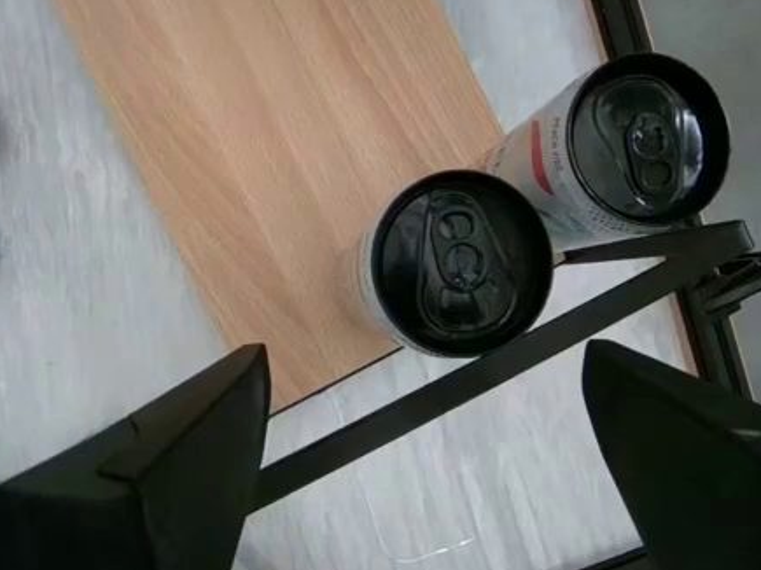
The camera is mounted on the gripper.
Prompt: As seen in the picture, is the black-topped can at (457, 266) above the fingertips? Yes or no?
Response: yes

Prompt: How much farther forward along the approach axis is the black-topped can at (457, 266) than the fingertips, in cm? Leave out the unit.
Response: 5.9

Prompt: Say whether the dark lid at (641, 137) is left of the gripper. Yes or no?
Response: no

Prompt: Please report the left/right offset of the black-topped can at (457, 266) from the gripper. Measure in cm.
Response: right by 1.5

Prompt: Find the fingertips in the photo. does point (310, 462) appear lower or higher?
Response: lower

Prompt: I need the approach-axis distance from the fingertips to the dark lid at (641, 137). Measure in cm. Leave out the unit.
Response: 8.2

